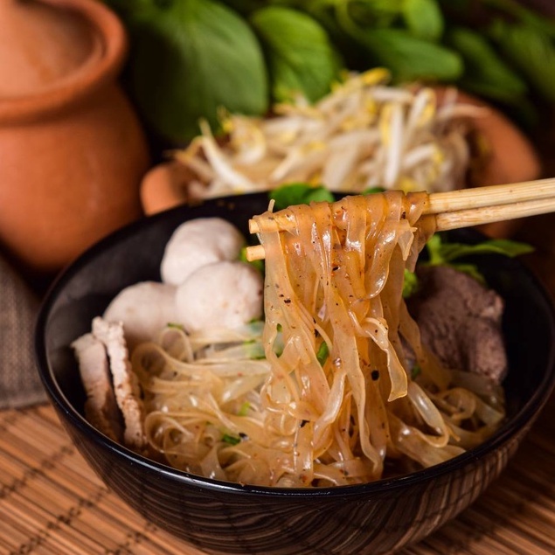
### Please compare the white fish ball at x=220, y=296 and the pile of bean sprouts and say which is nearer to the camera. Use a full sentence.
Weighing the white fish ball at x=220, y=296 against the pile of bean sprouts for camera distance, the nearer is the white fish ball.

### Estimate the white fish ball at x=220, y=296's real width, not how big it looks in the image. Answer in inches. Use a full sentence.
A grasp on the white fish ball at x=220, y=296 requires a jaw opening of about 1.2 in.

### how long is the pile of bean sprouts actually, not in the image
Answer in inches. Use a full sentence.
The estimated length of the pile of bean sprouts is 5.4 in.

